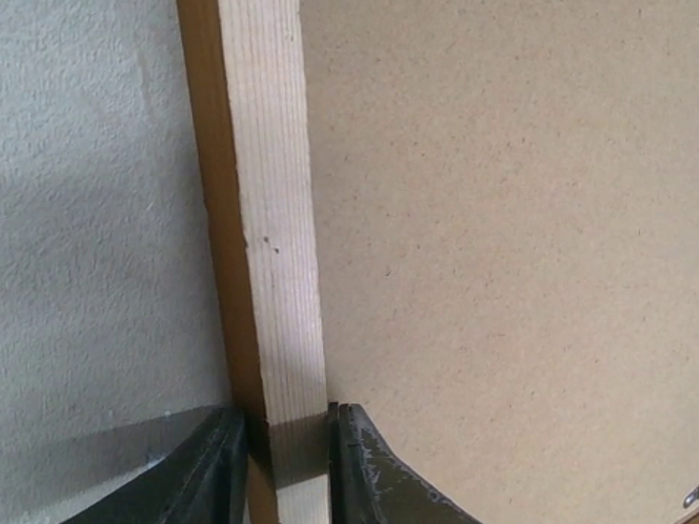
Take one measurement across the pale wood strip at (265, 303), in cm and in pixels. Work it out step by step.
Actual size ≈ 2.2 cm
Edge pixels: (220, 308), (318, 298)
Size in pixels = √((318 − 220)² + (308 − 298)²) = 99 px
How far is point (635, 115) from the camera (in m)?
0.175
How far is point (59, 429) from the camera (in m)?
0.130
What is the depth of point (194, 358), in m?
0.141
